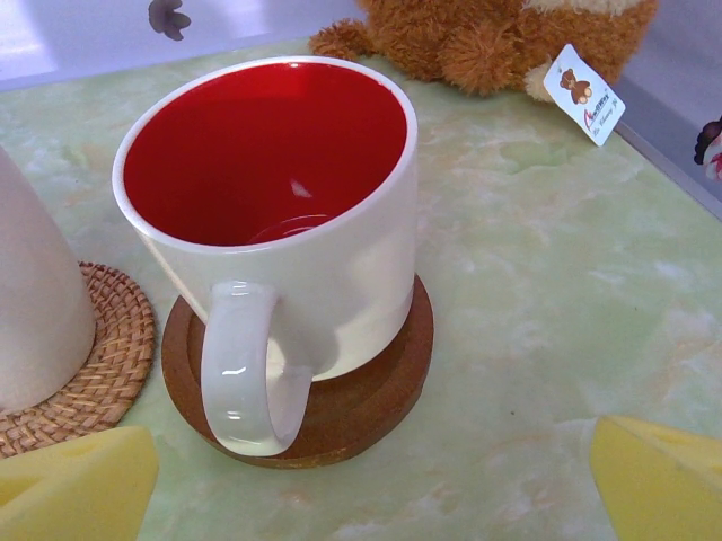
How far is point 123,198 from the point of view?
4.31 inches

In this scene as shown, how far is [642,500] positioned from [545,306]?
0.118 m

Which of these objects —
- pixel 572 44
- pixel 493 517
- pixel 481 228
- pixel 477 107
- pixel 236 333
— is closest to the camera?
pixel 236 333

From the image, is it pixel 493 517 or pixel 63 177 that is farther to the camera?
pixel 63 177

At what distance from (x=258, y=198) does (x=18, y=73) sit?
0.341 metres

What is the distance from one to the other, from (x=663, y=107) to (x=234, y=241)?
321 mm

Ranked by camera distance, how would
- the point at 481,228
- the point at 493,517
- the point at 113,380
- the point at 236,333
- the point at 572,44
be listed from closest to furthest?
the point at 236,333 → the point at 493,517 → the point at 113,380 → the point at 481,228 → the point at 572,44

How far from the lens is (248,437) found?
0.347 ft

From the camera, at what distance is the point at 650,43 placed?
31.2 centimetres

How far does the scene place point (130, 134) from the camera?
12.6 centimetres

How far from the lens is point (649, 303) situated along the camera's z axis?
187mm

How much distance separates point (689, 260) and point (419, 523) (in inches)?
6.68

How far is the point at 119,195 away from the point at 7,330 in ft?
0.213

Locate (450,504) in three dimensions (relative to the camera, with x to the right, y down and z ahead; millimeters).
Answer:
(28, 76, 143)

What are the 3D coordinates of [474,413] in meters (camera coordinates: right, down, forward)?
(0.041, 0.052, 0.162)

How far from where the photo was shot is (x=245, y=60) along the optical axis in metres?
0.347

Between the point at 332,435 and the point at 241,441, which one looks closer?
the point at 241,441

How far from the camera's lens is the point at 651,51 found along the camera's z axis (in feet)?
1.027

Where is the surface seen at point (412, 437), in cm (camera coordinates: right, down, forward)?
(1.7, 6.0, 15.7)

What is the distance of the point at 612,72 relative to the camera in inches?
10.32

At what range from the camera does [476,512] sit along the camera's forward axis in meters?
0.141

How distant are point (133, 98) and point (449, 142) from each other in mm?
232

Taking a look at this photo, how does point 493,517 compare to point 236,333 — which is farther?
point 493,517
